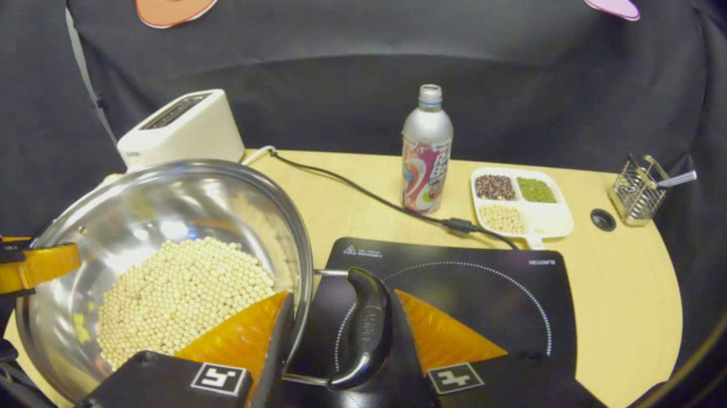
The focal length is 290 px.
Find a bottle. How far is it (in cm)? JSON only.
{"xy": [427, 161], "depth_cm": 35.0}
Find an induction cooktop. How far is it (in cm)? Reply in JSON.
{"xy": [477, 294], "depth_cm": 23.5}
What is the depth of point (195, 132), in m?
0.43
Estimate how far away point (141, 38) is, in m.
0.51
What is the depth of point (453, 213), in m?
0.40
